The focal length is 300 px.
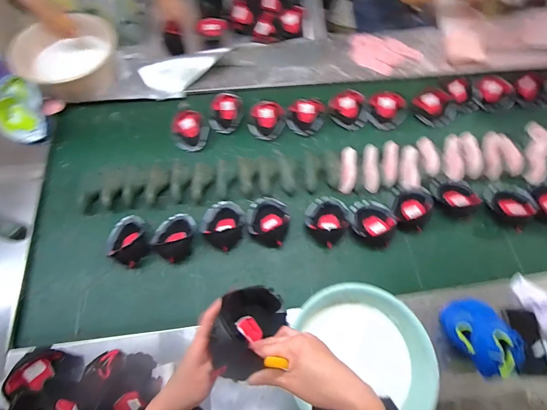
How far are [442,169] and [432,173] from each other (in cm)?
7.3

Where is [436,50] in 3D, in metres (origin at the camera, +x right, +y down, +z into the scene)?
(0.644, -0.607, 1.211)

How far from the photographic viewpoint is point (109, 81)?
41.13 inches

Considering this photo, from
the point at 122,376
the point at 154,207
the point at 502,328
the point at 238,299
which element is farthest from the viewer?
the point at 154,207

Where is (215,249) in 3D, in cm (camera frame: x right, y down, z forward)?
(-15.8, 12.2, 81.5)

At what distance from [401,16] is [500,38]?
0.377m

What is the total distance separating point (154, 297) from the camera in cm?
80.4

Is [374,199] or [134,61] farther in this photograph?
[134,61]

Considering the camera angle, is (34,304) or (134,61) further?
(134,61)

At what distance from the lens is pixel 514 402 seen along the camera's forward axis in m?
1.328

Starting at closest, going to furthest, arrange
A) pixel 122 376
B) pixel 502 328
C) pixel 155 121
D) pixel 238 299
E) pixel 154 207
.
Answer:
pixel 238 299 < pixel 122 376 < pixel 502 328 < pixel 154 207 < pixel 155 121

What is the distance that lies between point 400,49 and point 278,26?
476 millimetres

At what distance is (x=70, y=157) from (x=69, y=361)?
59.8 cm

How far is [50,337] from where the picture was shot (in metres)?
0.712

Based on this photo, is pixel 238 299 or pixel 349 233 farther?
pixel 349 233

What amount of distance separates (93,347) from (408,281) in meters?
0.836

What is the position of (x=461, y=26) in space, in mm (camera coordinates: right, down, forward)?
(731, -689, 1196)

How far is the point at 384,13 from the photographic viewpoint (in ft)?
4.040

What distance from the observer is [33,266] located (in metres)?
0.776

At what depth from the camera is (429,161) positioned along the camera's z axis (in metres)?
0.955

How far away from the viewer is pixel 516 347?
25.49 inches

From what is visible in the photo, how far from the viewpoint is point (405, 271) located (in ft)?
2.811

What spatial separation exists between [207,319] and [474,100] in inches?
46.99
